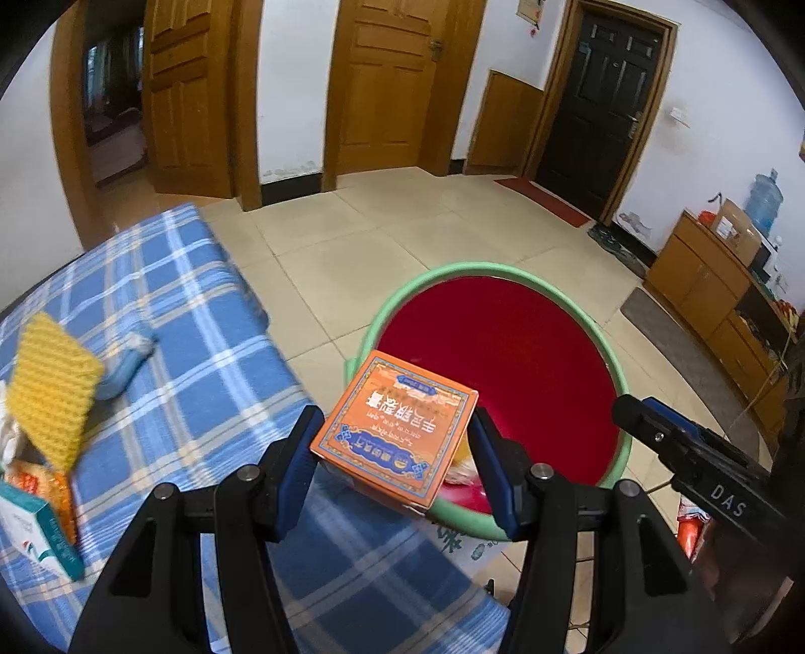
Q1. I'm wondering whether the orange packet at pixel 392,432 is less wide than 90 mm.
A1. Yes

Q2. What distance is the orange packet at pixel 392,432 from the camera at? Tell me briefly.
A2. 99 mm from the camera.

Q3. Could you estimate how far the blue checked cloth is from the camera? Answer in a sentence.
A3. The blue checked cloth sits about 110 mm away.

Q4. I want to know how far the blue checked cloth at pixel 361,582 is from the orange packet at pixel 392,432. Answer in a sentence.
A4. The distance is about 87 mm.

